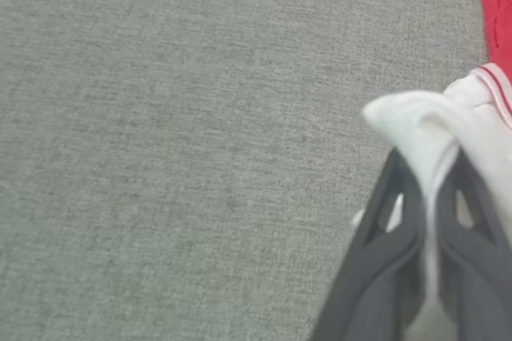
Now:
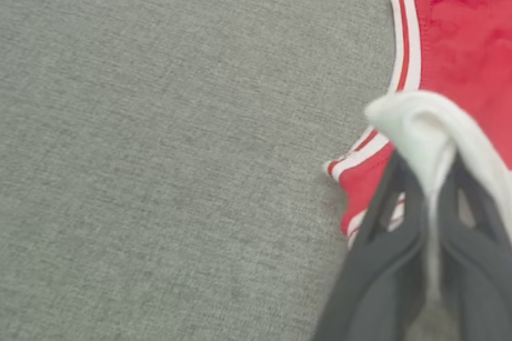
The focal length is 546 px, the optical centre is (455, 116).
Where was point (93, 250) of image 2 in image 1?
[73, 180]
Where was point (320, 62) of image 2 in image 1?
out of view
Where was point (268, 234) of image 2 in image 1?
[258, 140]
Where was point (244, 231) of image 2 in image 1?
[232, 140]
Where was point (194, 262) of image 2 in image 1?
[182, 178]
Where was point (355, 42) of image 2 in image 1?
out of view
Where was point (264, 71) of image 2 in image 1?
out of view
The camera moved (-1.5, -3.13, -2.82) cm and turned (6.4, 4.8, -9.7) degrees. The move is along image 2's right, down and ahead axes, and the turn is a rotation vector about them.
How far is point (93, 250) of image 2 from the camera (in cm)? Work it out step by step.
In image 1: (73, 180)
Lens distortion: too large to triangulate
Estimated depth: about 19.5 cm
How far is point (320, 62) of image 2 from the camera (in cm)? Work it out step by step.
In image 1: out of view, so can't triangulate
Estimated depth: about 28.7 cm
